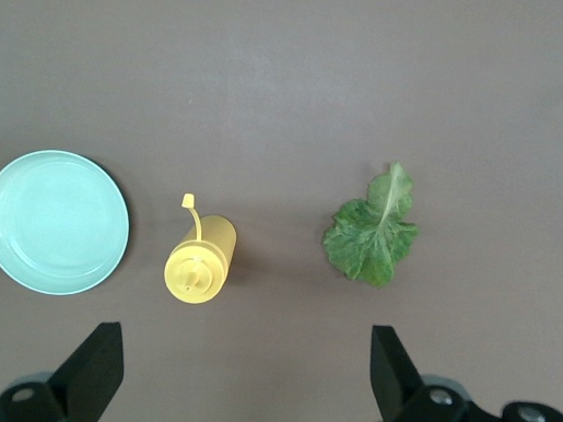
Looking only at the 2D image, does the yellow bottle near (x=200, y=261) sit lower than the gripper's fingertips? No.
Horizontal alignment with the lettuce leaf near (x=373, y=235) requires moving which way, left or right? The answer is right.
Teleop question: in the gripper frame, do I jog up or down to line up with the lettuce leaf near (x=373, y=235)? For pointing at the lettuce leaf near (x=373, y=235), the required vertical shift in the gripper frame is down.
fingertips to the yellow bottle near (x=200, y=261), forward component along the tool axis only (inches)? About 9.9 in.
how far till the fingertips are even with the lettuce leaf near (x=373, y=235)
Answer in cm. About 40.5 cm.
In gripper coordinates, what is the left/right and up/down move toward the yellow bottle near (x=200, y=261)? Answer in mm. Move the gripper 65 mm to the left and 48 mm down.
